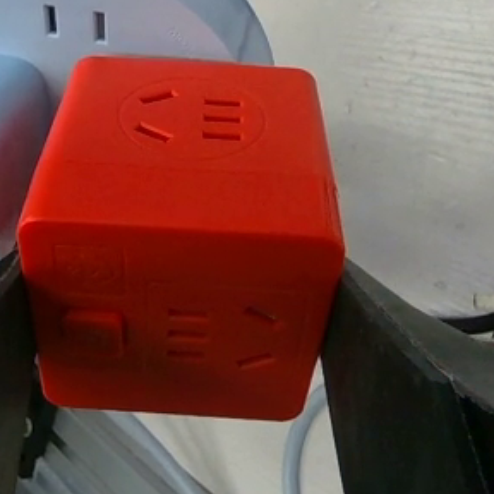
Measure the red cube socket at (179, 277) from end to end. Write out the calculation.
Actual size ~ 7.7 cm
Edge pixels: (171, 413), (192, 62)
Size in pixels = sqrt((192 - 171)**2 + (413 - 62)**2) = 352 px
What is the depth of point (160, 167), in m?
0.13
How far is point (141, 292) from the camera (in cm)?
12.4
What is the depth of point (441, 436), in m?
0.08
